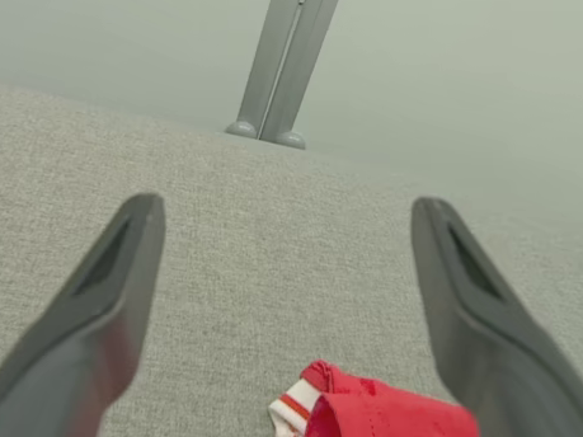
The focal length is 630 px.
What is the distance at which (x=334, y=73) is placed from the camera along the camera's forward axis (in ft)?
2.461

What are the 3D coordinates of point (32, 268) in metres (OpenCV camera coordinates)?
(-0.114, 0.022, 0.271)

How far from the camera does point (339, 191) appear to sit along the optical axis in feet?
1.386

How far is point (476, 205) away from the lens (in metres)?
0.477

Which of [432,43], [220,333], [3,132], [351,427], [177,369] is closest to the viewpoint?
[351,427]

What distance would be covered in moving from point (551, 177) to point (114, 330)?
2.893 ft

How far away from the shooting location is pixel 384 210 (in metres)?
0.418

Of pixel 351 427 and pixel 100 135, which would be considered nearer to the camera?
pixel 351 427

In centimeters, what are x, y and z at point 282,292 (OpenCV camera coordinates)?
(-0.4, 3.6, 30.7)

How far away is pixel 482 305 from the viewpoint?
82mm

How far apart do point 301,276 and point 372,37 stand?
483 mm

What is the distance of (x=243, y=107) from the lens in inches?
30.06

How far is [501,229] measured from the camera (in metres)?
0.448

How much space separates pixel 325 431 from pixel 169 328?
86 mm

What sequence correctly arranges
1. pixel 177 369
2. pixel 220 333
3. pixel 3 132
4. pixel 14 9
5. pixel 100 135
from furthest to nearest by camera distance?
pixel 14 9
pixel 100 135
pixel 3 132
pixel 220 333
pixel 177 369

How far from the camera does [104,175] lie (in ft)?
1.142

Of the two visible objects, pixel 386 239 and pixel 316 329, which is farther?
pixel 386 239

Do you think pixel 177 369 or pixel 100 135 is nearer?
pixel 177 369

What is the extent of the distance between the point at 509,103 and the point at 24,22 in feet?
1.968

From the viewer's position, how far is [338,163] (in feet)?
1.526

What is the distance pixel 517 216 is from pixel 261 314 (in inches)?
10.58

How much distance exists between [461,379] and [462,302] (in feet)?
0.036

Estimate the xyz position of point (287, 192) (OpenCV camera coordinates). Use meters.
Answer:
(-0.002, -0.017, 0.398)
